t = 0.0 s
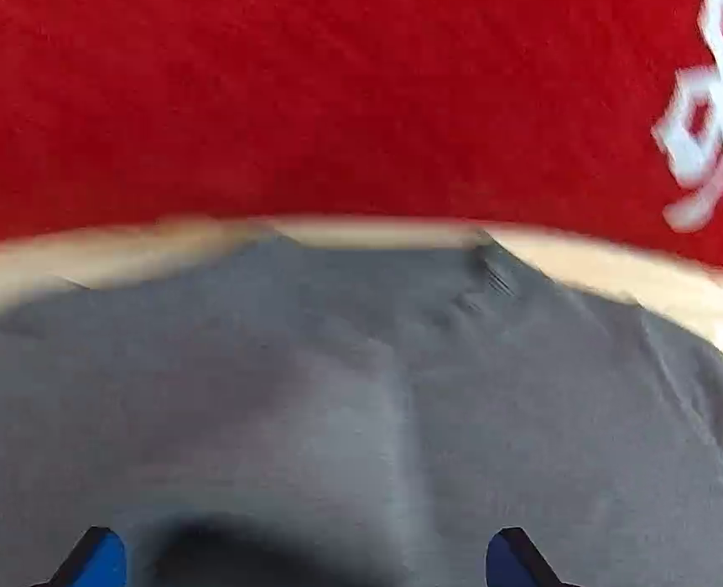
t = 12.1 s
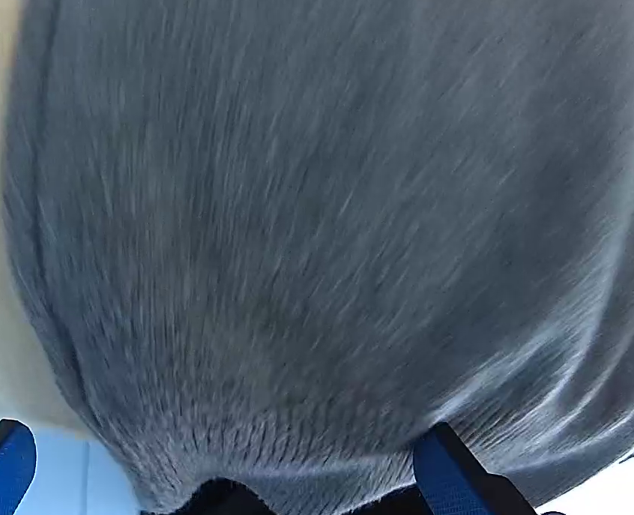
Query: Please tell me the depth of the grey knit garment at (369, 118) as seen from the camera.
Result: approx. 2.9 inches
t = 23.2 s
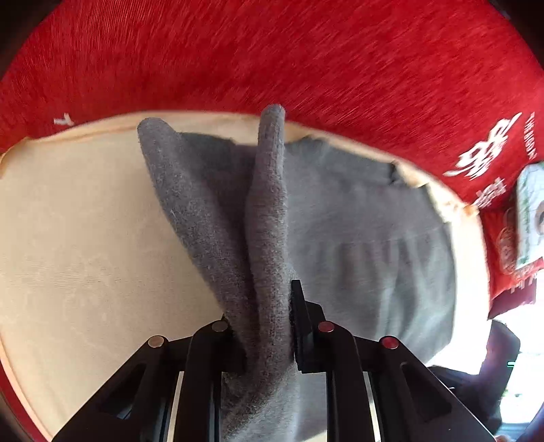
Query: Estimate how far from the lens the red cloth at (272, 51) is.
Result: approx. 4.3 inches
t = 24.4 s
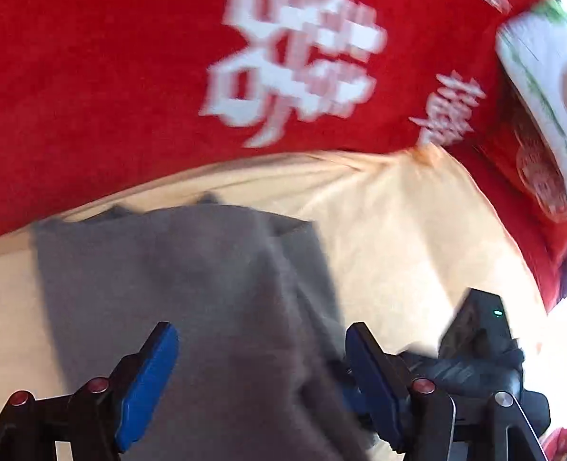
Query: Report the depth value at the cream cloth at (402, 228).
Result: approx. 13.4 inches
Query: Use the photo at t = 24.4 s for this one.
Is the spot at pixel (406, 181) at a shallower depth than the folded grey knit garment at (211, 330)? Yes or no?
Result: no
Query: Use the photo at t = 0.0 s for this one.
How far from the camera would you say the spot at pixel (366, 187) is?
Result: approx. 10.8 inches
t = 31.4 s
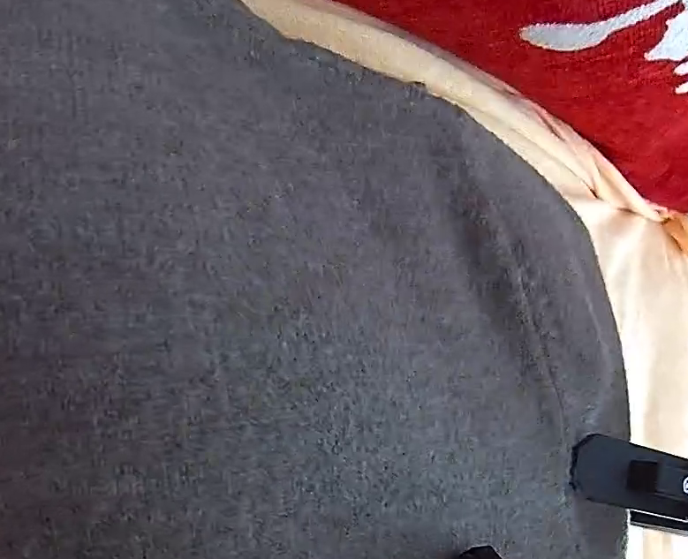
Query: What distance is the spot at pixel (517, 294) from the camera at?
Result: approx. 6.8 inches
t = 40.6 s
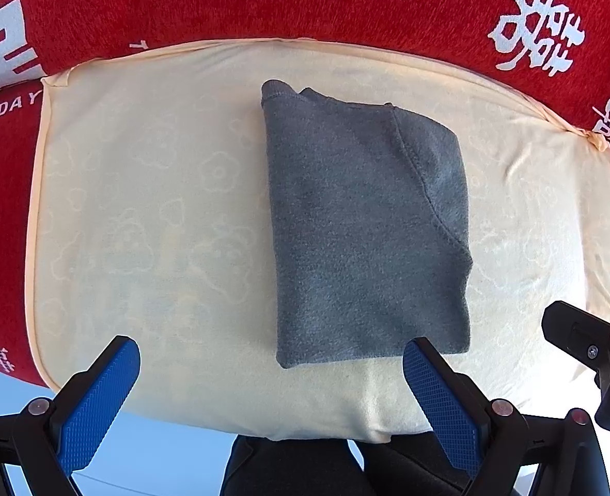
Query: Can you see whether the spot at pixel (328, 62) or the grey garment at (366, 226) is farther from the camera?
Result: the spot at pixel (328, 62)
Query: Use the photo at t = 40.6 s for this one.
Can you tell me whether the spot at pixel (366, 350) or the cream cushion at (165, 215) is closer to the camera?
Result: the spot at pixel (366, 350)
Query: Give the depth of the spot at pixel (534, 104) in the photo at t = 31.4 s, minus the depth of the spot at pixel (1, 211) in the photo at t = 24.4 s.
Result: 4.0 inches
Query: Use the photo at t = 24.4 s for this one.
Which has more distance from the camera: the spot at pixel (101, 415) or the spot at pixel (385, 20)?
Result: the spot at pixel (385, 20)
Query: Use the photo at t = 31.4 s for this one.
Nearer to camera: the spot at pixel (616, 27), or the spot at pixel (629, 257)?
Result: the spot at pixel (616, 27)
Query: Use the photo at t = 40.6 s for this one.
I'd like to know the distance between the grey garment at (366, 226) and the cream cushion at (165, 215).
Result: approx. 9.0 inches
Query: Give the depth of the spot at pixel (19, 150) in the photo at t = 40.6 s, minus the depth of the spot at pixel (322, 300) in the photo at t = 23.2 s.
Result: 6.5 inches
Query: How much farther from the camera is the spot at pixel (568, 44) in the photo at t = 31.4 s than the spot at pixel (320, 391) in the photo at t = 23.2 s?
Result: 2.7 inches
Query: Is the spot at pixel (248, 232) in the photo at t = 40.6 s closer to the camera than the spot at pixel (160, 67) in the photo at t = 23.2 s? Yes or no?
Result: no
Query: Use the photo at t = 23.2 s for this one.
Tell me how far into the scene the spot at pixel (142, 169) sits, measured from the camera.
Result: approx. 6.0 inches
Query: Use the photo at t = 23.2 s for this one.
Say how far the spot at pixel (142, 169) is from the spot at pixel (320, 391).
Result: approx. 9.6 inches
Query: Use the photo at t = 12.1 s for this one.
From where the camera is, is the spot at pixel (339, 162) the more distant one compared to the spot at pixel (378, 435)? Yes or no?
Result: no
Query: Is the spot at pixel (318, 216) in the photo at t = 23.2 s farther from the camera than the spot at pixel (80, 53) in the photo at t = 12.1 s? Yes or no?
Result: yes
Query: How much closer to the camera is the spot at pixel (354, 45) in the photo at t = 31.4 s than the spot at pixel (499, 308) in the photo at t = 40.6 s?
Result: 6.5 inches
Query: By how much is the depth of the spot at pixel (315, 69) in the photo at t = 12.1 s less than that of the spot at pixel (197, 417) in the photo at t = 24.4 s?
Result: 4.5 inches
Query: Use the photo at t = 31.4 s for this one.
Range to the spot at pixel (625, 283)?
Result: approx. 12.5 inches
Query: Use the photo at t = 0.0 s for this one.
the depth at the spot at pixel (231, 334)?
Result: approx. 8.2 inches
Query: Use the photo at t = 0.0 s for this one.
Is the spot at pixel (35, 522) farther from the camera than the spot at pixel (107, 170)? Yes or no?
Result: no
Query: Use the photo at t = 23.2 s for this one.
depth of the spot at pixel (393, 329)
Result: approx. 6.9 inches
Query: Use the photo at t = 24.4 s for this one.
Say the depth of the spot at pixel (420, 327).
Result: approx. 11.3 inches
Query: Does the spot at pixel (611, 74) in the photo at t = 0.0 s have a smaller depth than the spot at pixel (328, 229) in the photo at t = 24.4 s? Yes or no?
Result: yes
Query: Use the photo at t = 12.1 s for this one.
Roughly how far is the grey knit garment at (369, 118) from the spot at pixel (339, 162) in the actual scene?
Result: approx. 0.3 inches
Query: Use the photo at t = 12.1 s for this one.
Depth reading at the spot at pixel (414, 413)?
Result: approx. 4.0 inches
